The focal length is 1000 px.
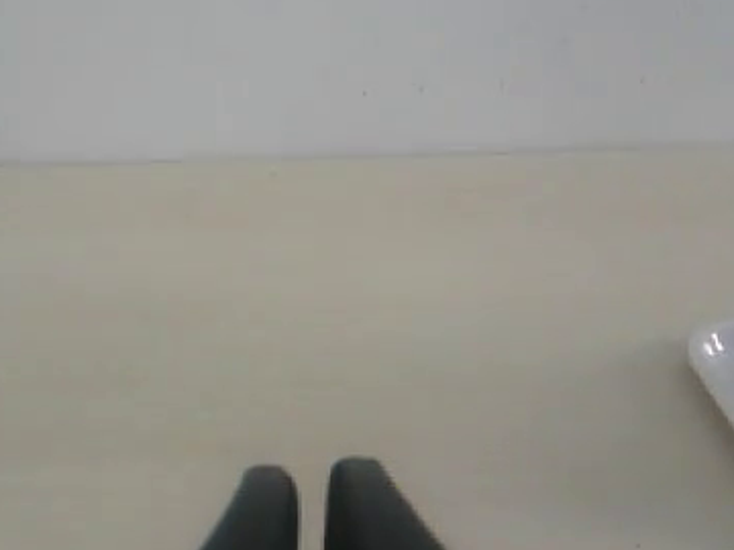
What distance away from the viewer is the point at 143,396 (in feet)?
1.470

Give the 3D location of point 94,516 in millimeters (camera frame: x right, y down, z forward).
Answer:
(-105, 93, 380)

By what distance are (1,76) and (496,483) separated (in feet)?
1.415

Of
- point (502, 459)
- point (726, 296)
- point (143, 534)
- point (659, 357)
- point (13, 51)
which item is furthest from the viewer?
point (13, 51)

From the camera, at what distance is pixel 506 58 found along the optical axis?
26.01 inches

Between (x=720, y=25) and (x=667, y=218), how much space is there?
0.143 m

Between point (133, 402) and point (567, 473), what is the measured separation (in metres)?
0.190

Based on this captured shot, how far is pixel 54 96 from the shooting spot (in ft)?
2.137

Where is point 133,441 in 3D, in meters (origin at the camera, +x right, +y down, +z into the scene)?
(-0.099, 0.071, 0.419)

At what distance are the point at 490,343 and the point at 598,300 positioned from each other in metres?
0.072

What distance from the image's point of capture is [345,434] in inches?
16.76

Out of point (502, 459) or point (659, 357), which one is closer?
point (502, 459)

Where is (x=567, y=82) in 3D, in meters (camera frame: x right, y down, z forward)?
(0.131, -0.126, 0.672)

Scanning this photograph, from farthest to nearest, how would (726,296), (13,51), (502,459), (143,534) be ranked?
(13,51) > (726,296) > (502,459) > (143,534)

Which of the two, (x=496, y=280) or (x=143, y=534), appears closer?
(x=143, y=534)

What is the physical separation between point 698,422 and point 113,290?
0.296 metres

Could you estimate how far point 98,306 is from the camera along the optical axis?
0.514m

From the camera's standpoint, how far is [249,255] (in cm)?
56.4

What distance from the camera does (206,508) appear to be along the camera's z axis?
1.261 feet

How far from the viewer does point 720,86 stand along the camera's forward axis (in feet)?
2.233

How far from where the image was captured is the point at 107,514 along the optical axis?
1.250 ft

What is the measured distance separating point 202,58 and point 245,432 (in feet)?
1.005

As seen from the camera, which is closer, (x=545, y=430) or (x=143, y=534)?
(x=143, y=534)
